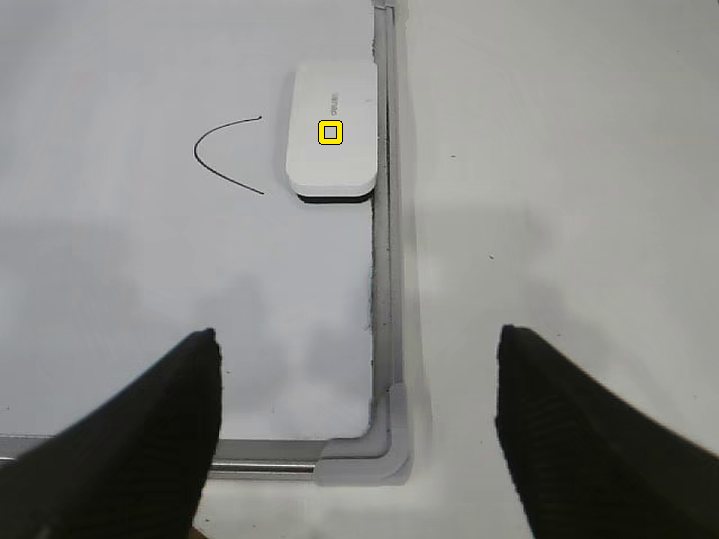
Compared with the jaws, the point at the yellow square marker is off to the left.
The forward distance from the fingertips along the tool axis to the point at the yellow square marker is 28.4 centimetres.
